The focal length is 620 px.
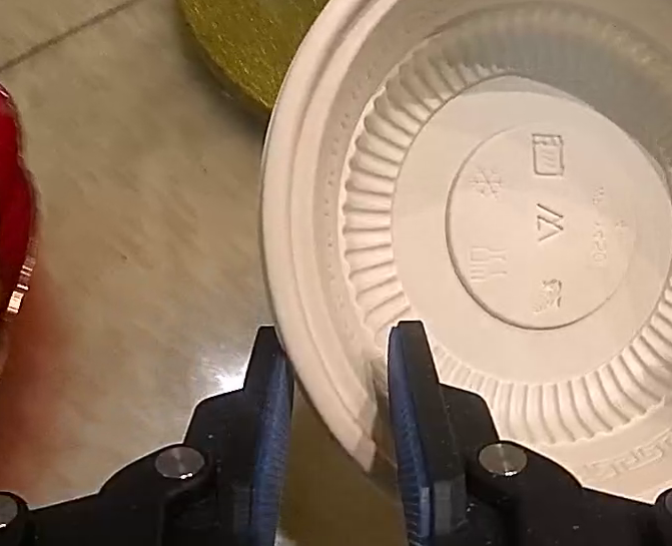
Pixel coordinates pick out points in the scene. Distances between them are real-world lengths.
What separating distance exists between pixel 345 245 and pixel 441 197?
0.032 m

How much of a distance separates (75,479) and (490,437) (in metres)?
0.166

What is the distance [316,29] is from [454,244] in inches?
2.63

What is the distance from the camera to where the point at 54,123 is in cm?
27.3

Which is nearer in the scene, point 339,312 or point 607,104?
point 339,312

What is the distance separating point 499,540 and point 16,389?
196 mm

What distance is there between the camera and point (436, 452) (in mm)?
86

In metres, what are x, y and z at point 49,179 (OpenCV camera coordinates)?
(-0.130, -0.039, 0.258)

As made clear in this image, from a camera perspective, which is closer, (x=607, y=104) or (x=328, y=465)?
(x=607, y=104)

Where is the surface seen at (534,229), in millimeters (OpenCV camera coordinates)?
(52, -10, 157)

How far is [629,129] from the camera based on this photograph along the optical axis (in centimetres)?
15.7

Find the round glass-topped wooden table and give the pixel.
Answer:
[128, 168]

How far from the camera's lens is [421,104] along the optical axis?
14.9cm

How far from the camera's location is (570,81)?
0.155 meters

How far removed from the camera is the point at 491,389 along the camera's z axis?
0.150 m

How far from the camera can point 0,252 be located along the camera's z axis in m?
0.160

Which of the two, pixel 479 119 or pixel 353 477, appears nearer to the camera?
pixel 479 119

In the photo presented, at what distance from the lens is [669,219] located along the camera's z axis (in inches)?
6.19
